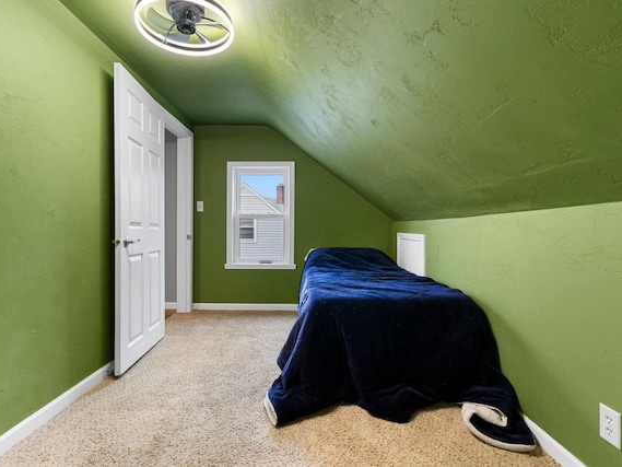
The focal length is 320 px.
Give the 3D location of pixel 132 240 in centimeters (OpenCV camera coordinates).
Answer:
(-116, 4, 203)

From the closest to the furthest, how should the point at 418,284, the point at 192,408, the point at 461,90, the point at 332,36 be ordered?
the point at 461,90
the point at 332,36
the point at 192,408
the point at 418,284

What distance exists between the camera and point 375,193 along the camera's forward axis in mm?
2955

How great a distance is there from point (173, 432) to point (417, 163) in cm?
180

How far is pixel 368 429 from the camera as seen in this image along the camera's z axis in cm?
144

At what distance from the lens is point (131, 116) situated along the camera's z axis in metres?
2.04

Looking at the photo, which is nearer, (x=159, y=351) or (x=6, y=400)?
(x=6, y=400)

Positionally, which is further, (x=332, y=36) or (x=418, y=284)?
(x=418, y=284)

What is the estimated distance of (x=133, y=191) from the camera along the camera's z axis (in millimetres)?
2057

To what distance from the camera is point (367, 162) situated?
229cm

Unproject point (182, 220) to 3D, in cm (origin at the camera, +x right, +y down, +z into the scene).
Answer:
(-140, -14, 339)

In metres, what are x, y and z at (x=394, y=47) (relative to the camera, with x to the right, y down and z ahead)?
(0.28, -0.63, 1.08)

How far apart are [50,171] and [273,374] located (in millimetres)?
1654

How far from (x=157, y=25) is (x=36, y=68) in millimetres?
646

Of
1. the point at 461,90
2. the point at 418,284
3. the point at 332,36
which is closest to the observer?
the point at 461,90

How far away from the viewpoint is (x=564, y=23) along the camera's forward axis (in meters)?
0.68

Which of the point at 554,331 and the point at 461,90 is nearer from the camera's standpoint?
the point at 461,90

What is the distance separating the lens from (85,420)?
4.86 feet

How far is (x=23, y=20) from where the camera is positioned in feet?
4.44

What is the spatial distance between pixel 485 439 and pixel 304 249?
2.45 metres

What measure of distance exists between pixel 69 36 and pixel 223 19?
32.9 inches

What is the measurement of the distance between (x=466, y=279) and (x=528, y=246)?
584mm

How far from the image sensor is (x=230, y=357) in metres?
2.26
